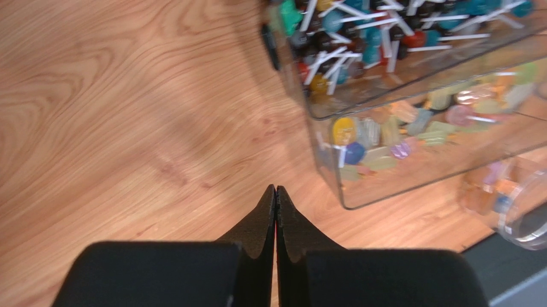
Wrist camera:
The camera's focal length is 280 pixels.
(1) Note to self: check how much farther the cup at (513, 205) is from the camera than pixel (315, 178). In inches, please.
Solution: approximately 2.3 inches
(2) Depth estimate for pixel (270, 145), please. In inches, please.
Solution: approximately 9.7 inches
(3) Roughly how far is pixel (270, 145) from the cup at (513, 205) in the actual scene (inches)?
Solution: approximately 12.0 inches
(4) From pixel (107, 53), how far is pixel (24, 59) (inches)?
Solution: approximately 2.0 inches
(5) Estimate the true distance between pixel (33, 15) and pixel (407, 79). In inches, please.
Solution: approximately 10.6 inches
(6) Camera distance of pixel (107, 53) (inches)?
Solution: approximately 7.7 inches
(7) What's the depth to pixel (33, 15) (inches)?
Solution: approximately 7.1 inches
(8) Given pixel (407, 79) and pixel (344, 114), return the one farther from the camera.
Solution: pixel (407, 79)
